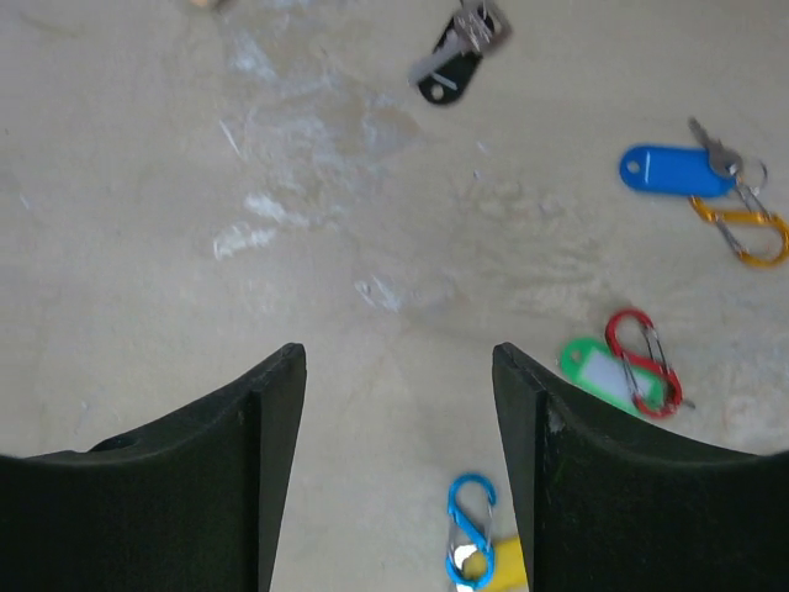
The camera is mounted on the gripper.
Reading the image line by line, starting at the top like a page of text, which of the blue-tagged key at column 654, row 169 or the red clip at column 654, row 364 comes later?
A. the red clip
B. the blue-tagged key
A

Which way would a fan aimed from the small blue clip at column 481, row 539 at the blue-tagged key at column 654, row 169 push the air, left or right as seen by the camera?
A. right
B. left
A

Does the red clip at column 654, row 364 fall inside the right half of the frame?
A. no
B. yes
B

Is the x-value of the red clip at column 654, row 364 larger than that of the small blue clip at column 481, row 539 in the image?
A. yes
B. no
A

Someone facing the camera is told to glance toward the blue-tagged key at column 654, row 169. With 12 o'clock straight ahead, should they glance nearer 3 o'clock or 9 o'clock?
A. 9 o'clock
B. 3 o'clock
A

